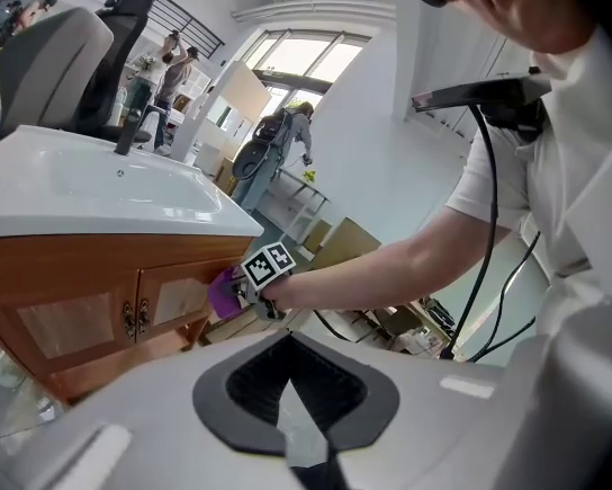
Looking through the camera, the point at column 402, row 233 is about 237.5 cm away.
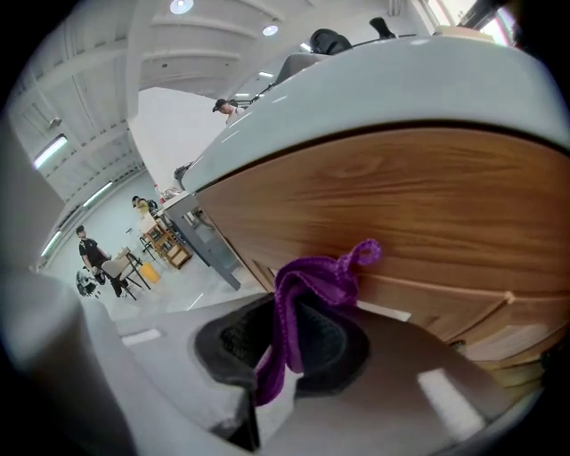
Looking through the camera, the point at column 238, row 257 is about 23.0 cm away.
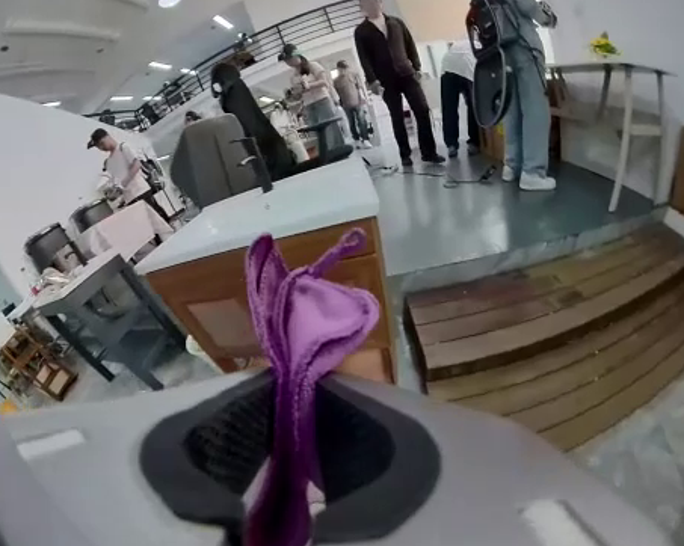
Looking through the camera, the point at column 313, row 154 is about 138.3 cm away.
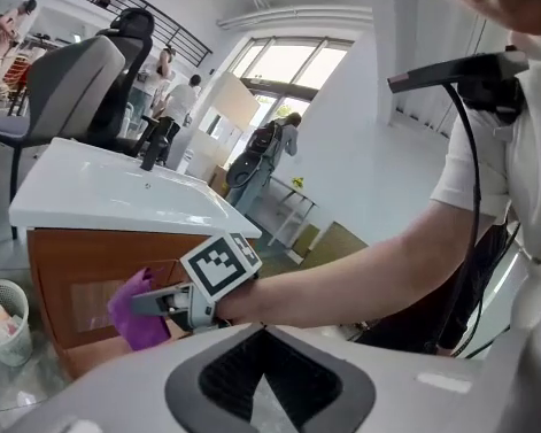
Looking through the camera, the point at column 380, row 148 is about 250.0 cm away.
